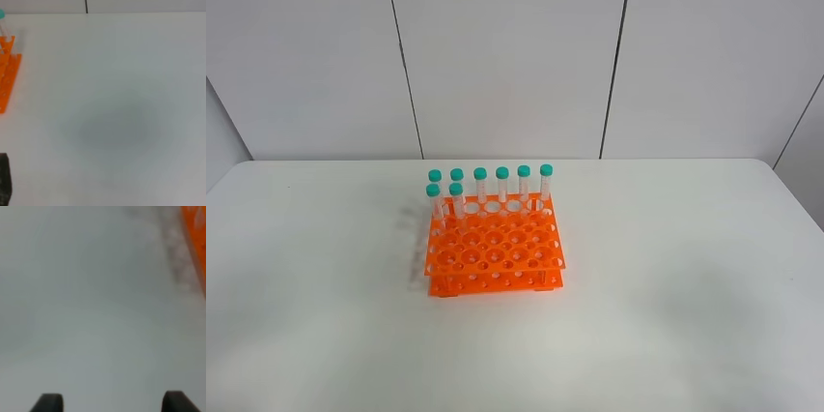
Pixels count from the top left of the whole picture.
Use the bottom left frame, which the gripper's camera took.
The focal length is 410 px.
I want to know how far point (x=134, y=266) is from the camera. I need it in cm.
51.6
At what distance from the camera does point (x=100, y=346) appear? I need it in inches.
17.4
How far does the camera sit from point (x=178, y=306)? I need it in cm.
48.7
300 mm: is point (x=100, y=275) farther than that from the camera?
Yes
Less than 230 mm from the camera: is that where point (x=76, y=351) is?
No
